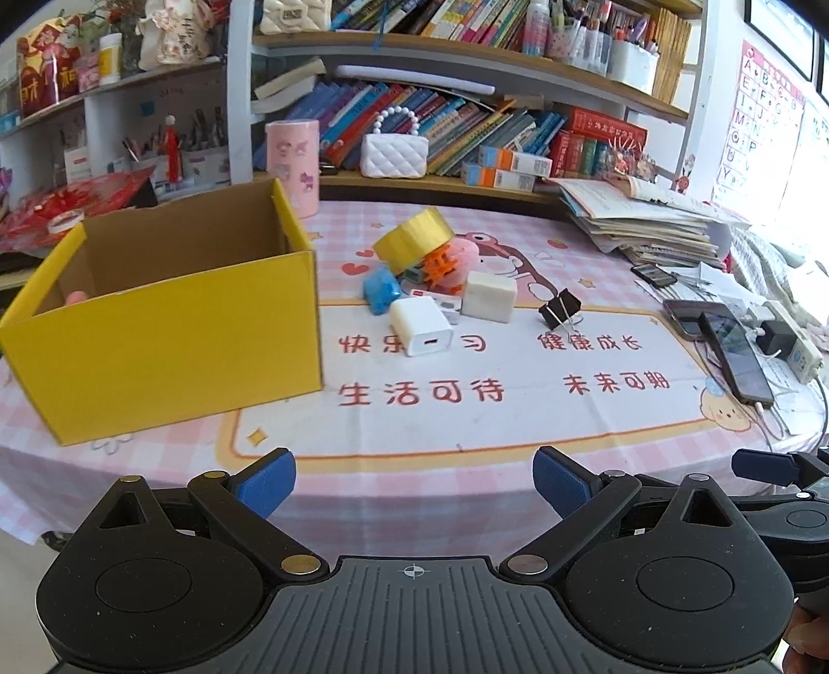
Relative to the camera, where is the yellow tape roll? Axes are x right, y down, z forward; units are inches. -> (-0.1, -4.9, 15.4)
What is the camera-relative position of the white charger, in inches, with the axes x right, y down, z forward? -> (0.2, -1.1, 13.2)
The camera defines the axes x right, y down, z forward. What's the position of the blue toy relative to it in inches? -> (-1.3, -2.5, 14.9)
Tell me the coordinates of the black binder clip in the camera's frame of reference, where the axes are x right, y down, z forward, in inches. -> (5.9, -2.0, 15.2)
